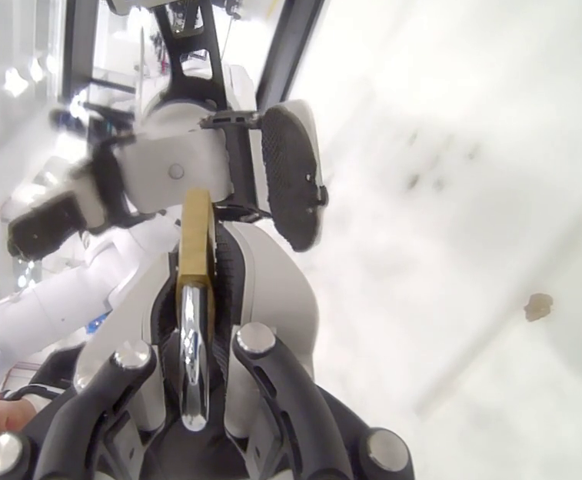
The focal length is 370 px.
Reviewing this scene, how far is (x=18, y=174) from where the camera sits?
4.412 metres

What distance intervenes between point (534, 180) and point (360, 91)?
0.213 meters

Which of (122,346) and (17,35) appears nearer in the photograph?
(122,346)

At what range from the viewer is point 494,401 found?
0.651 feet

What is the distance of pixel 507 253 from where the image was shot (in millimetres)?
210

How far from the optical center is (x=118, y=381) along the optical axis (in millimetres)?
69

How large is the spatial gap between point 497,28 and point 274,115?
170 mm

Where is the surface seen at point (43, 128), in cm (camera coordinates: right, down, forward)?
(-355.6, -164.4, 479.5)

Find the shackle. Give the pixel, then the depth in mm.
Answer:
(192, 361), 88 mm

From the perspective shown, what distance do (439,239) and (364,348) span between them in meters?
0.100

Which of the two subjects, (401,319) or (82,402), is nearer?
(82,402)

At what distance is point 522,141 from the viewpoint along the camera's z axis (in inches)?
8.48

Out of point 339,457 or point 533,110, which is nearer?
point 339,457

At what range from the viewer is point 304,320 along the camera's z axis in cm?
9.8

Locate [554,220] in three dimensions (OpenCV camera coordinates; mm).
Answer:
(117, -8, 192)

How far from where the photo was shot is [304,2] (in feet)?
3.789

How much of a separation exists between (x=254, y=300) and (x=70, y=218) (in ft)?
0.403

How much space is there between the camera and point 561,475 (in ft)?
0.538
